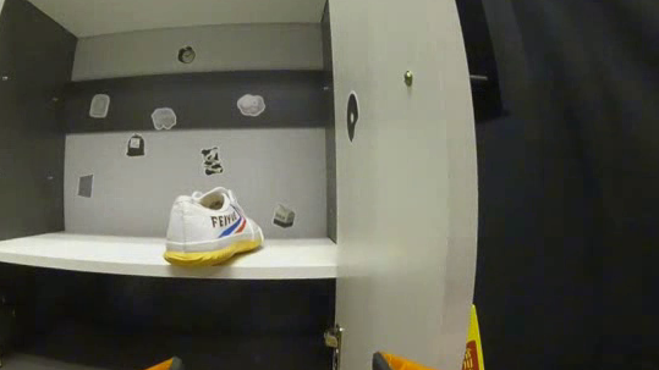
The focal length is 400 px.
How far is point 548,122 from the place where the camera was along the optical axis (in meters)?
0.925

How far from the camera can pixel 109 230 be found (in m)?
0.649

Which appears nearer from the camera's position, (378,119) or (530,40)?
(378,119)

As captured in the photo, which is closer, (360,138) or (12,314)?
(360,138)

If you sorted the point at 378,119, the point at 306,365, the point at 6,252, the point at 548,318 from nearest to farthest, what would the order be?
the point at 378,119, the point at 6,252, the point at 306,365, the point at 548,318

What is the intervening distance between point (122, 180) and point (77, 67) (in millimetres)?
291

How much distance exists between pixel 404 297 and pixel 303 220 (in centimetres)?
51.0

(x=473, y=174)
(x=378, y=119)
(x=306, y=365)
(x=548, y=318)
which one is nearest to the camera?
(x=473, y=174)

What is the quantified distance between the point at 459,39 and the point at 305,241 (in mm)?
518

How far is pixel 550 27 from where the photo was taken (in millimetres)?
893

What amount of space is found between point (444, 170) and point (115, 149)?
0.671m

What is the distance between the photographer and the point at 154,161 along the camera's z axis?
26.21 inches

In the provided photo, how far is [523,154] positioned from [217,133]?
74.6cm

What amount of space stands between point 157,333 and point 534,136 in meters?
1.007

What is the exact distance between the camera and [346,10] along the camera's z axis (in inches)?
13.16

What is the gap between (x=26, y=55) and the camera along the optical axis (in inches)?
18.31

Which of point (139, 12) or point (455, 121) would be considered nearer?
point (455, 121)

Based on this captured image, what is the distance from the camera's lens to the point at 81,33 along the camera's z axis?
61.2 centimetres

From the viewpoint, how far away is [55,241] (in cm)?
49.8

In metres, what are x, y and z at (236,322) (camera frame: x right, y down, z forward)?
(-0.160, 0.284, 0.650)

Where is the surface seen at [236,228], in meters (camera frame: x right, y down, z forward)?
(-0.108, 0.059, 0.446)

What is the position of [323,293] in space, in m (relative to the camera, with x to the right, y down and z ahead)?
(-0.007, 0.220, 0.673)

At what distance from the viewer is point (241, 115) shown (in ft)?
2.266
